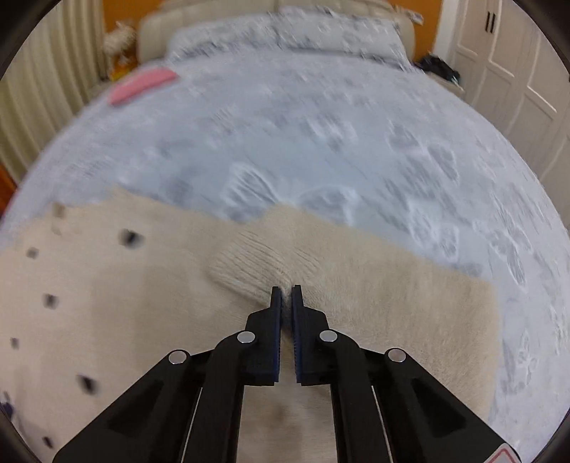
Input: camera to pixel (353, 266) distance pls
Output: 15.8 cm.
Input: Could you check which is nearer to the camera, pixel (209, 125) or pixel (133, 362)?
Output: Pixel (133, 362).
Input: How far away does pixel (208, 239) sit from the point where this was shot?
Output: 16.8 cm.
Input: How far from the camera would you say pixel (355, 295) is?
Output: 14.6 cm.
